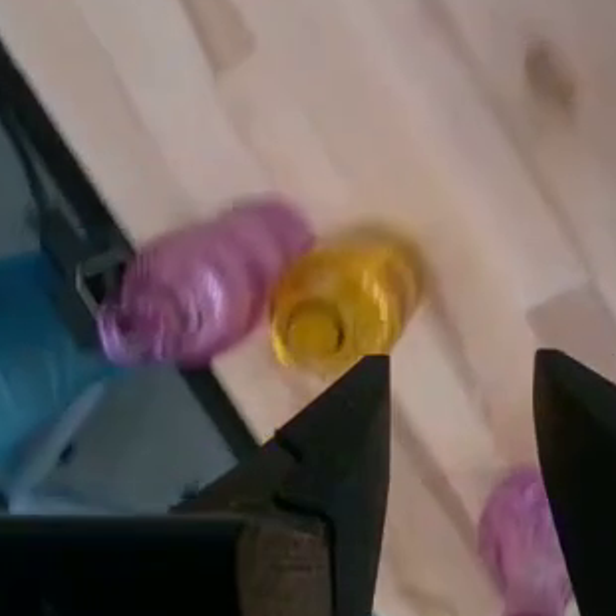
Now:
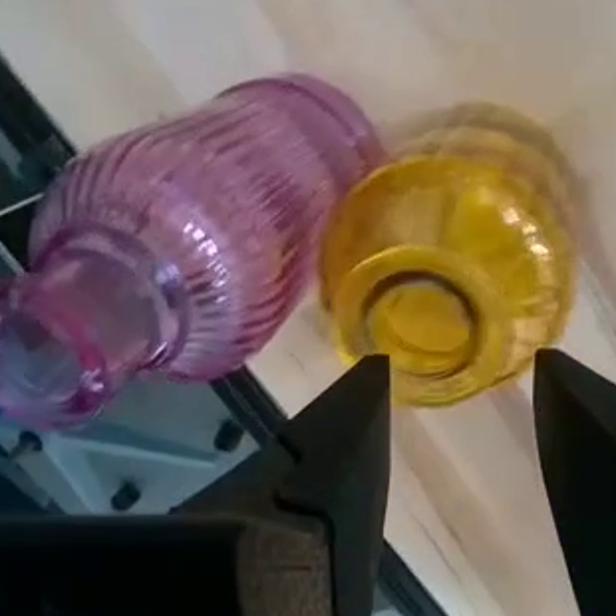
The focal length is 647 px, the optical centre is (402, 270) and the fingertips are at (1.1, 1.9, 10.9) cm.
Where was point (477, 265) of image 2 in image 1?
[350, 304]
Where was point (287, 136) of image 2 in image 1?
[264, 240]
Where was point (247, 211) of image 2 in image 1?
[238, 280]
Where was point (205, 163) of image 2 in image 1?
[218, 253]
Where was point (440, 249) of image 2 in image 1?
[334, 297]
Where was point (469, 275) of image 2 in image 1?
[343, 308]
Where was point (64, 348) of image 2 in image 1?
[138, 340]
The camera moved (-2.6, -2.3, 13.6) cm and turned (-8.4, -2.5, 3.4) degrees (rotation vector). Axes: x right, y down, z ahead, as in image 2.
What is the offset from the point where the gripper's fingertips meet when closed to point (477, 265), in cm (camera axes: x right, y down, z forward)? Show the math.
Match in image 1: (350, 304)
Lens distortion: small
Corrected for the turn = (350, 304) rotated by (8.4, 2.5, -3.4) degrees = (378, 211)
Parallax in x = 378 − 477 = -99 px
Pixels from centre = 378 − 402 = -24 px
Depth = (focal length × move right − pixels from centre × move ahead) ÷ parallax = (647 × (-2.6) − (-24) × 13.6) ÷ (-99) = (-1682.2 − (-326.4)) ÷ (-99) = -1355.8 ÷ (-99) = 13.7 cm
Right of the camera = (x − centre x) × depth ÷ focal length = (477 − 402) × 13.7 ÷ 647 = 1.6 cm
Down from the camera = (y − centre y) × depth ÷ focal length = (265 − 270) × 13.7 ÷ 647 = -0.1 cm
Offset = (right, down, depth) − fingertips = (1.6, -0.1, 13.7) − (1.1, 1.9, 10.9) = (0.5, -2.0, 2.8) cm
If I closed now, would that point be between the fingertips? no
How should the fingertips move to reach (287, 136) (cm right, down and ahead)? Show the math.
Match in image 1: (264, 240)
Lens distortion: small, but the point shifts too little to triangulate reliably
Estimated depth ≈ 17.5 cm
Right of the camera = (x − centre x) × depth ÷ focal length = (287 − 402) × 17.5 ÷ 647 = -3.1 cm
Down from the camera = (y − centre y) × depth ÷ focal length = (136 − 270) × 17.5 ÷ 647 = -3.6 cm
Offset = (right, down, depth) − fingertips = (-3.1, -3.6, 17.5) − (1.1, 1.9, 10.9) = (-4.2, -5.5, 6.6) cm
If I closed now, would that point be between the fingertips? no
